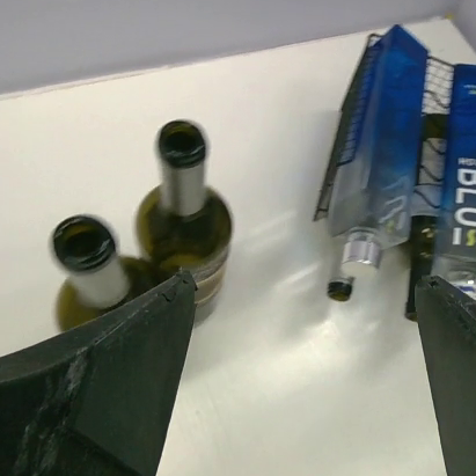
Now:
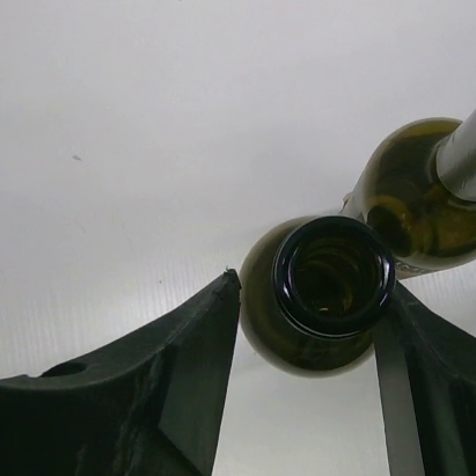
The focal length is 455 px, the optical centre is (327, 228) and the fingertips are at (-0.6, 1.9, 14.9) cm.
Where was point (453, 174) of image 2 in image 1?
[171, 204]
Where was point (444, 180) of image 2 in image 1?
[170, 210]
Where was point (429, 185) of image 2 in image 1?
[168, 217]
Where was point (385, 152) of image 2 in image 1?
[147, 210]
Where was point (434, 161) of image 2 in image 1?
[164, 202]
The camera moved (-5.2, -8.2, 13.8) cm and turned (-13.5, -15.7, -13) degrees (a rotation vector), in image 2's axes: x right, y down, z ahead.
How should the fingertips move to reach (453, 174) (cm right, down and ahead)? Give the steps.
Match in image 1: (171, 204)
Lens distortion: small
Without the rotation = (171, 204) rotated by (13.5, 15.7, 13) degrees = (318, 77)
Shift in x = 318 − 453 = -135 px
Pixels from centre = 318 − 327 = -9 px
Depth = (focal length × move right − pixels from centre × move ahead) ÷ shift = (455 × (-5.2) − (-9) × 13.8) ÷ (-135) = (-2366 − (-124.2)) ÷ (-135) = -2241.8 ÷ (-135) = 16.6 cm
Right of the camera = (x − centre x) × depth ÷ focal length = (453 − 327) × 16.6 ÷ 455 = 4.6 cm
Down from the camera = (y − centre y) × depth ÷ focal length = (174 − 228) × 16.6 ÷ 455 = -2.0 cm
Offset = (right, down, depth) − fingertips = (4.6, -2.0, 16.6) − (-0.6, 1.9, 14.9) = (5.2, -3.9, 1.7) cm
Is that point where the fingertips would close? no
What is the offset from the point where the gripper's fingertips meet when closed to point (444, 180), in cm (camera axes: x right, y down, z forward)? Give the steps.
Match in image 1: (170, 210)
Lens distortion: small
Without the rotation = (170, 210) rotated by (13.5, 15.7, 13) degrees = (316, 83)
Shift in x = 316 − 444 = -128 px
Pixels from centre = 316 − 327 = -11 px
Depth = (focal length × move right − pixels from centre × move ahead) ÷ shift = (455 × (-5.2) − (-11) × 13.8) ÷ (-128) = (-2366 − (-151.8)) ÷ (-128) = -2214.2 ÷ (-128) = 17.3 cm
Right of the camera = (x − centre x) × depth ÷ focal length = (444 − 327) × 17.3 ÷ 455 = 4.4 cm
Down from the camera = (y − centre y) × depth ÷ focal length = (180 − 228) × 17.3 ÷ 455 = -1.8 cm
Offset = (right, down, depth) − fingertips = (4.4, -1.8, 17.3) − (-0.6, 1.9, 14.9) = (5.0, -3.7, 2.4) cm
Is that point where the fingertips would close? no
